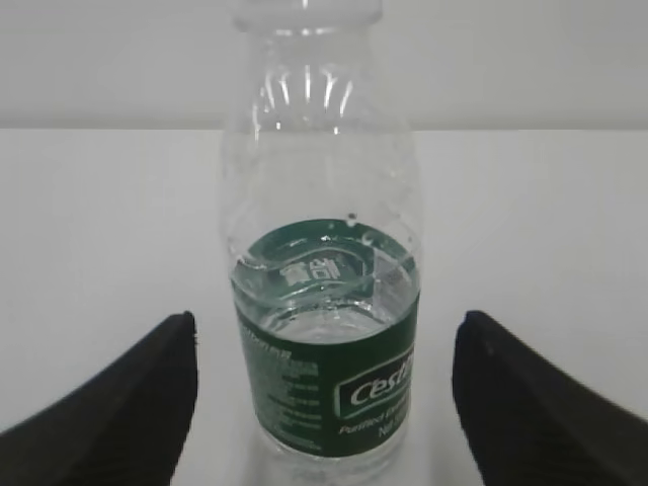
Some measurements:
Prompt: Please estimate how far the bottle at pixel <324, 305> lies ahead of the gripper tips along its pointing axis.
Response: 0.016 m from the fingertips.

